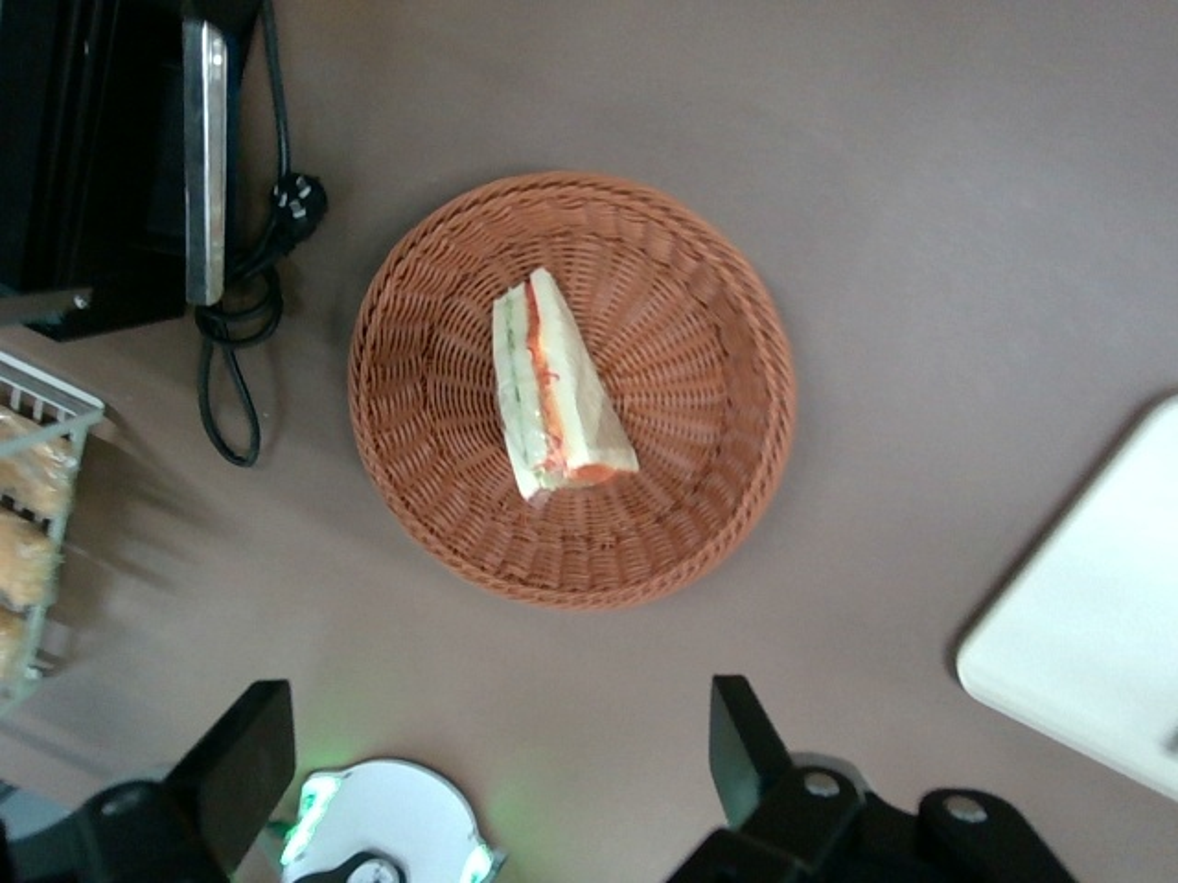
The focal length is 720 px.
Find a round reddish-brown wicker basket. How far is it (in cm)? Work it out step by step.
Pixel: (737, 479)
Opposite edges: (348, 390), (794, 390)
Size in the image = 794 - 348 = 446 px
Real size ≈ 29.0 cm
Depth = focal length * real size / size in the image = 720 * 29.0 / 446 = 46.8 cm
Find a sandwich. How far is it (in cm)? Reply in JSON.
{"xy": [553, 387], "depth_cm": 41.6}
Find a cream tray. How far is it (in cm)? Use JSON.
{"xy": [1085, 663], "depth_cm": 53.0}
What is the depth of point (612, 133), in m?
0.458
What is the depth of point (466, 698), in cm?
61.9
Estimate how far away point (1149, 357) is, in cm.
45.8
